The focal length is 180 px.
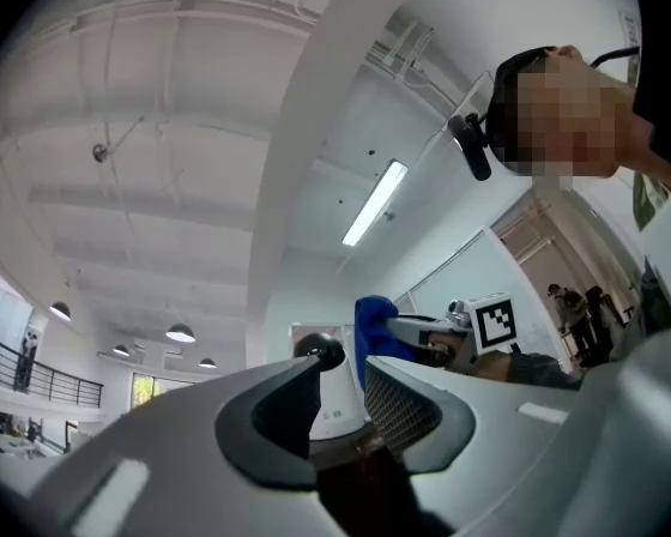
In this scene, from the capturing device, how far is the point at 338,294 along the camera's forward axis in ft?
11.917

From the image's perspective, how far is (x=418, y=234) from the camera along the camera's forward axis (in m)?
2.658

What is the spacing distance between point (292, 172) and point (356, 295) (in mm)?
3173

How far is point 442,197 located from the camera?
235.9 cm

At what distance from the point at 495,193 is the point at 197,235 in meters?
4.371

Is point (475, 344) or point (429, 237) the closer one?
point (475, 344)

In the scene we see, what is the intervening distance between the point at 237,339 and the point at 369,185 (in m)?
5.194

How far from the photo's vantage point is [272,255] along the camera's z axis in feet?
3.957

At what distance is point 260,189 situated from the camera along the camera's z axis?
813 millimetres

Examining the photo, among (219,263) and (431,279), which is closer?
(431,279)

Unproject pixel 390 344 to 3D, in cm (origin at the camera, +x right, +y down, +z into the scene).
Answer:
(7.0, 10.0, 21.9)

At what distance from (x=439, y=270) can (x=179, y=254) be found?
4298 mm

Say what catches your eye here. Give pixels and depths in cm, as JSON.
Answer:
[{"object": "cloth", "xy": [372, 320], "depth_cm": 23.8}]

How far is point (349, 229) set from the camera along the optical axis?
224.2cm

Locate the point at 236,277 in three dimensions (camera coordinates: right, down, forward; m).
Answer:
(-1.994, 0.177, 3.422)

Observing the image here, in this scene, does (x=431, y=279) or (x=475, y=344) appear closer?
(x=475, y=344)

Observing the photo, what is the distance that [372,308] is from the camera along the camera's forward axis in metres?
0.240

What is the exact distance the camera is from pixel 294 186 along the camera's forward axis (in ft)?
2.760
